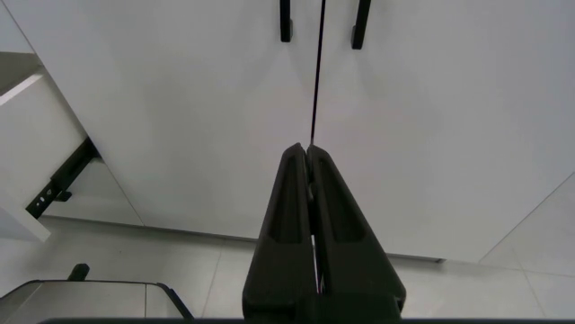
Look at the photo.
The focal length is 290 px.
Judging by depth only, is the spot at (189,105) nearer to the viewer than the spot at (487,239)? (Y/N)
Y
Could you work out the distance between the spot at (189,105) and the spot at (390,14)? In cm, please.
28.9
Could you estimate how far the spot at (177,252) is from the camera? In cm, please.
74.8
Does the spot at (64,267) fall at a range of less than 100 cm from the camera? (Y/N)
Y
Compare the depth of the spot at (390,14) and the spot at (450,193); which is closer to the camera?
spot at (390,14)
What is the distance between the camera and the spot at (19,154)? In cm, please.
41.2
